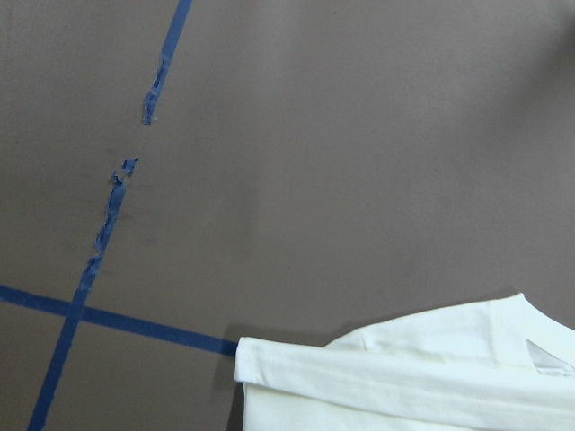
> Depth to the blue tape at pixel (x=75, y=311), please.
28.1 cm
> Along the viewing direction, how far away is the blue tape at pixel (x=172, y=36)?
33.1 cm
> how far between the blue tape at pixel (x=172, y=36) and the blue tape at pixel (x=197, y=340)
23.5 cm
